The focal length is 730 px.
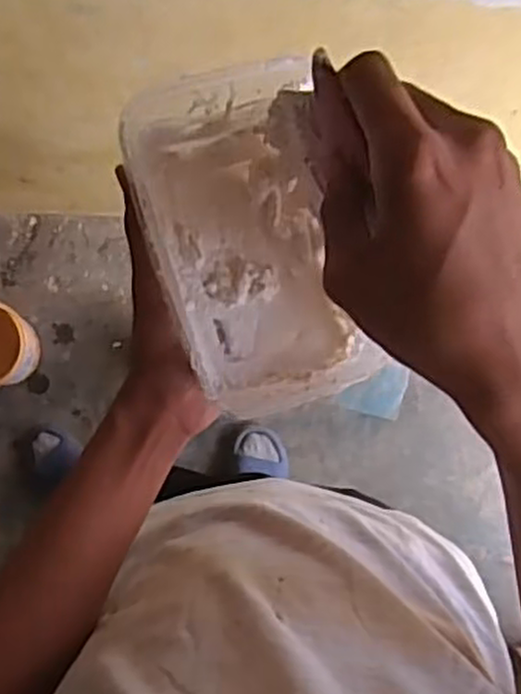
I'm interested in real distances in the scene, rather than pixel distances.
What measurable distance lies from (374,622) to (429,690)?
53 mm

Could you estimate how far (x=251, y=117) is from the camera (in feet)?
1.464

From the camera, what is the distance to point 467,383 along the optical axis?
0.309 m

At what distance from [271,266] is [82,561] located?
0.208 meters

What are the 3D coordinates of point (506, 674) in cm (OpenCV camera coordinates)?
(15.2, 20.5, 44.1)

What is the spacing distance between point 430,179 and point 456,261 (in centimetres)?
3.2

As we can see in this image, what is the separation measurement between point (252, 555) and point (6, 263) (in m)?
1.201

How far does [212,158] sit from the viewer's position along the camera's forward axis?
461 millimetres

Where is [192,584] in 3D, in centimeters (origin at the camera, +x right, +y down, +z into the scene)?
(-3.9, 13.7, 39.7)

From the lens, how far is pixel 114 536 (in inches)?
16.31

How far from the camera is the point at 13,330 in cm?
133.3

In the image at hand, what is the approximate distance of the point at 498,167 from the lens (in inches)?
12.17

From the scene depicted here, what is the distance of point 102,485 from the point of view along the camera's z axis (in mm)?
417

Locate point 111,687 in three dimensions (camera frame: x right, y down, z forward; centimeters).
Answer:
(-7.2, 16.5, 32.4)

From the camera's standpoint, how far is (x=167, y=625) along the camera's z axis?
1.198 ft

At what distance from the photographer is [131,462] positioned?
423 mm

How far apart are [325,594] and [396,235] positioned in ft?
0.629

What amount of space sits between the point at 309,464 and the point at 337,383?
3.519ft
